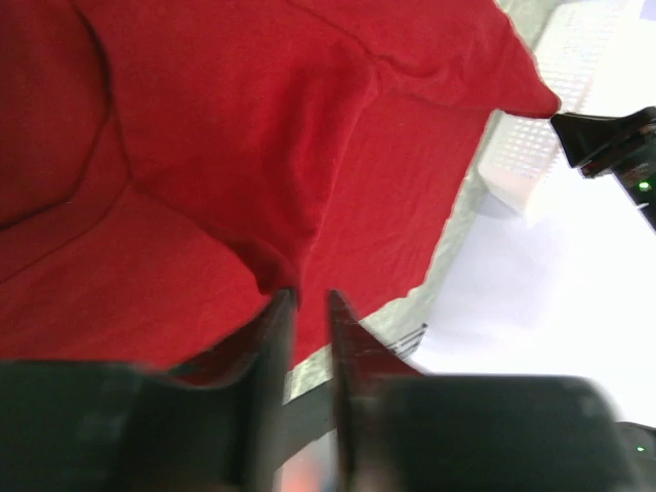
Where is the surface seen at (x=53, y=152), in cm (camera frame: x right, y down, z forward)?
(-10.0, -3.6, 14.6)

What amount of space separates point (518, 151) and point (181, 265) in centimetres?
54.0

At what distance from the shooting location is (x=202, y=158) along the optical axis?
0.193 metres

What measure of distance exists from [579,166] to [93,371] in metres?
0.595

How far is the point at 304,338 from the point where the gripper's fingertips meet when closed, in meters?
0.263

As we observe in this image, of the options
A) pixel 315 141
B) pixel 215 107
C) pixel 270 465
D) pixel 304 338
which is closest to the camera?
pixel 270 465

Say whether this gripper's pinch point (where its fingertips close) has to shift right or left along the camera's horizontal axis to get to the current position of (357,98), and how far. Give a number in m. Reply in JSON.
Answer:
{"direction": "right", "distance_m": 0.025}

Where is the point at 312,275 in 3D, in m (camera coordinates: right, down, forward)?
(-0.013, 0.024, 0.359)

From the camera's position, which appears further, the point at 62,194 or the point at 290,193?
the point at 290,193

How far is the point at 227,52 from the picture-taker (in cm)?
18.2

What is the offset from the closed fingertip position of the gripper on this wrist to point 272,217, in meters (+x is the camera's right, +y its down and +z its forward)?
(-0.020, -0.033, 0.045)

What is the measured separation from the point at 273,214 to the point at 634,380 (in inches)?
33.01

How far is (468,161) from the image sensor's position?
0.602 m

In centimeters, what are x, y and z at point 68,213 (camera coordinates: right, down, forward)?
(-10.5, -1.4, 16.2)

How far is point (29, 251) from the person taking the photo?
156 mm

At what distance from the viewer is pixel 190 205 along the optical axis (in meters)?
0.189

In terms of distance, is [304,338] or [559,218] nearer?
[304,338]

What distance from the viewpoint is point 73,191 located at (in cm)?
15.9

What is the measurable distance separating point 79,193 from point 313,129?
0.124m

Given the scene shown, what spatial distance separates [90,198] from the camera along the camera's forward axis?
0.166m

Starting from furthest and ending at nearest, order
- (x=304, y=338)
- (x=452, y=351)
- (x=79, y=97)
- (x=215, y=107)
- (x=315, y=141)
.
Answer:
(x=452, y=351), (x=304, y=338), (x=315, y=141), (x=215, y=107), (x=79, y=97)

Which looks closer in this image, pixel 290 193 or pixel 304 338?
pixel 290 193

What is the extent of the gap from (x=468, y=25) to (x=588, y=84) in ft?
0.928

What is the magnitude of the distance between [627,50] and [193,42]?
2.893ft

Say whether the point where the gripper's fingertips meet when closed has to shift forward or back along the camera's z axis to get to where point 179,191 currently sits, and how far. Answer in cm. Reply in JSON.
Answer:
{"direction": "forward", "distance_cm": 3.8}

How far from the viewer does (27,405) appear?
3.2 centimetres

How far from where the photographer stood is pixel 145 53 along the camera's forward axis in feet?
0.497
